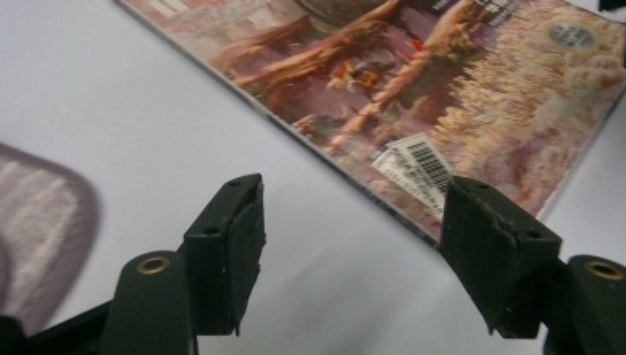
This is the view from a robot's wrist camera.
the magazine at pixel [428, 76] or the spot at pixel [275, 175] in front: the spot at pixel [275, 175]
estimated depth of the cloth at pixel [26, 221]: 0.124 m
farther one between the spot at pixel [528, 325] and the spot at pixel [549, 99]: the spot at pixel [549, 99]
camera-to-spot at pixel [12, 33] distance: 0.199 m
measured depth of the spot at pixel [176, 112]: 0.167 m
